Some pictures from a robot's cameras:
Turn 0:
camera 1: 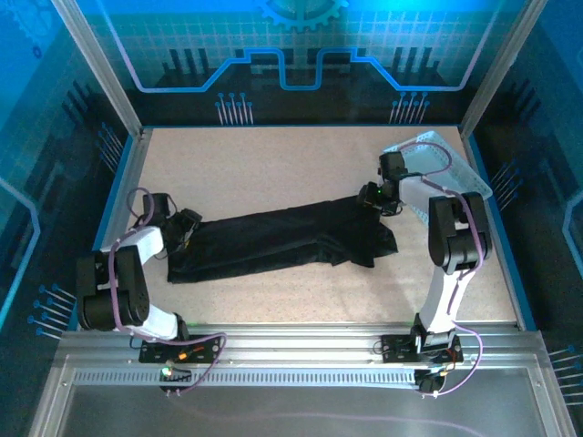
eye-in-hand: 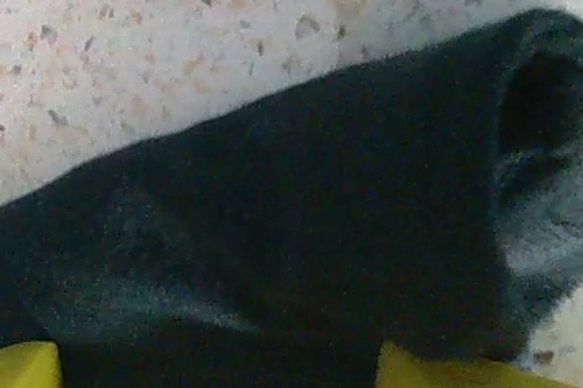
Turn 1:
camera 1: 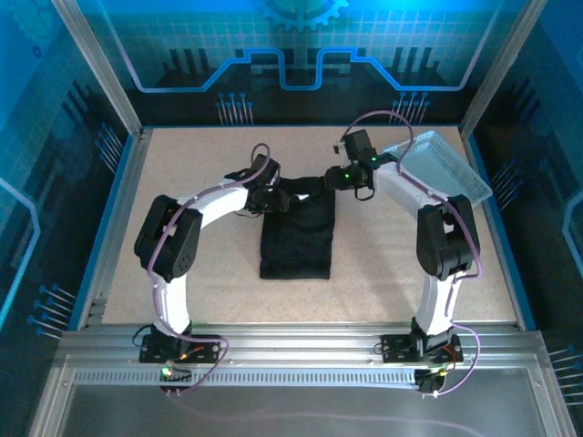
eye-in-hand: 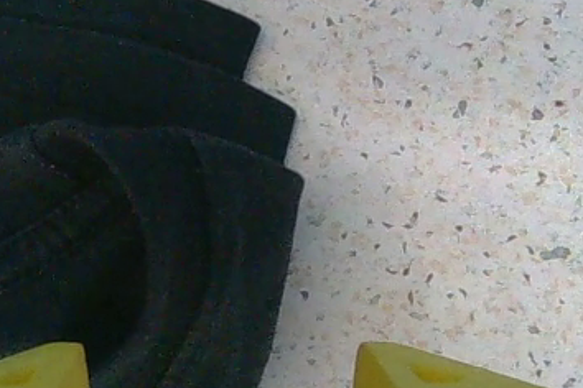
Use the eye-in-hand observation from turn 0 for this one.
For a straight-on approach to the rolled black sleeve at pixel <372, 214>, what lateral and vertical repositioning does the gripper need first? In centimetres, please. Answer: Right: 1.9 centimetres and up: 2.9 centimetres
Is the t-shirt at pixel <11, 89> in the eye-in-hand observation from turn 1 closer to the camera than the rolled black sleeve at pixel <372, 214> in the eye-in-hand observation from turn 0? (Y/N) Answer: N
